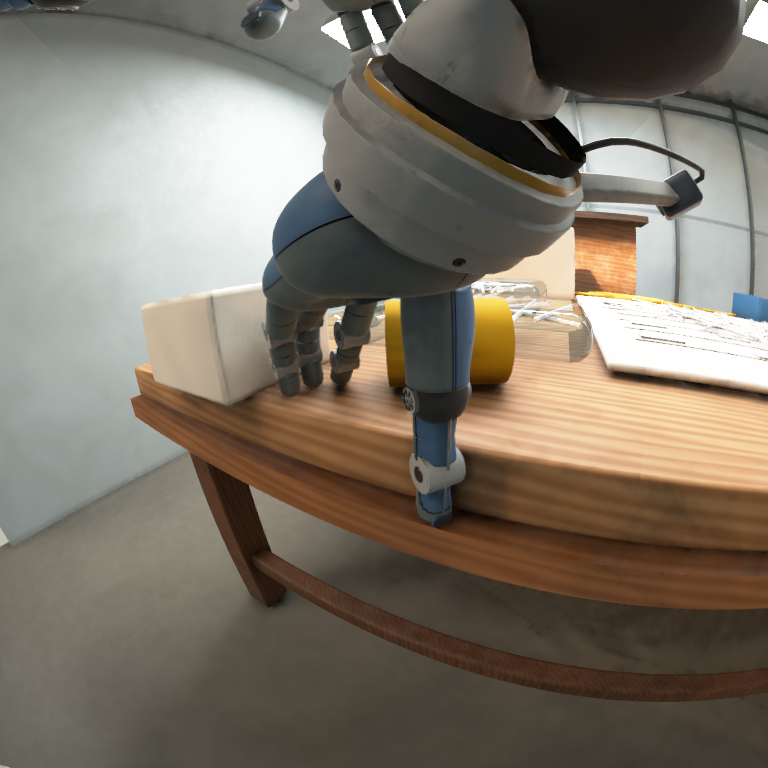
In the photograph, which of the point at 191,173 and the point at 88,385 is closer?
the point at 88,385

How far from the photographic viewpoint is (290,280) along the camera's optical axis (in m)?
0.121

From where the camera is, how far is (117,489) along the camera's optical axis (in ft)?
4.275

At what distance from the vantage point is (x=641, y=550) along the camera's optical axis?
16.8cm

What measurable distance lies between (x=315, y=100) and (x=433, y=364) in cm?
310.2

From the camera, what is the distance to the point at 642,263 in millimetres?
2024

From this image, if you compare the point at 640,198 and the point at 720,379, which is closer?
the point at 640,198

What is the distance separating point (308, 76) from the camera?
6.200 ft

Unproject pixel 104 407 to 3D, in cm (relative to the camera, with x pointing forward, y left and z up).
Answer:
(124.9, 138.9, -11.7)

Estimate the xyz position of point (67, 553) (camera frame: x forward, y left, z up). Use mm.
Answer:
(822, 1340, -718)

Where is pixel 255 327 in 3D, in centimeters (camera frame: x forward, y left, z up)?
(33.6, 13.8, 6.0)

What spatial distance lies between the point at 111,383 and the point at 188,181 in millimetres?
1186

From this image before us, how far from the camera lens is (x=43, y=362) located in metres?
0.941

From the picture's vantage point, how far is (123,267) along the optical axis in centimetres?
123.9

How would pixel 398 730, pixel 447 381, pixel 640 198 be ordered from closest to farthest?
pixel 640 198 → pixel 447 381 → pixel 398 730

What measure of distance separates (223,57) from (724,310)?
424.0 centimetres

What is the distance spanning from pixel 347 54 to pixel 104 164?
1.906 m

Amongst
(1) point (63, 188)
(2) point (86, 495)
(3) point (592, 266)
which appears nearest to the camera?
(1) point (63, 188)

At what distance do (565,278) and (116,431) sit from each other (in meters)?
2.250

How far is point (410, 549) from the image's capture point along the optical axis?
0.824ft

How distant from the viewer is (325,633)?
724 millimetres

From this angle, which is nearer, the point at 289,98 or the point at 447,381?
the point at 447,381

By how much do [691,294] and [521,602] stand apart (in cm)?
276.0
